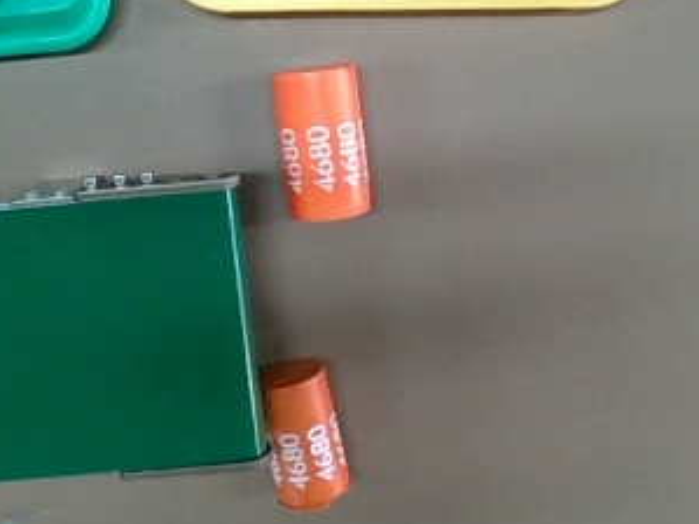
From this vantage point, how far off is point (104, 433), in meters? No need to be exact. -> 0.49 m.
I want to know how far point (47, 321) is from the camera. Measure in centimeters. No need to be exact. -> 47 cm.
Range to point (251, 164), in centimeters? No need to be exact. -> 52 cm.
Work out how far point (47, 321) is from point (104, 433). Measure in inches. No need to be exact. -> 3 in.
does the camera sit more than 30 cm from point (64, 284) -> Yes.
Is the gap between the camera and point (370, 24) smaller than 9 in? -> No.
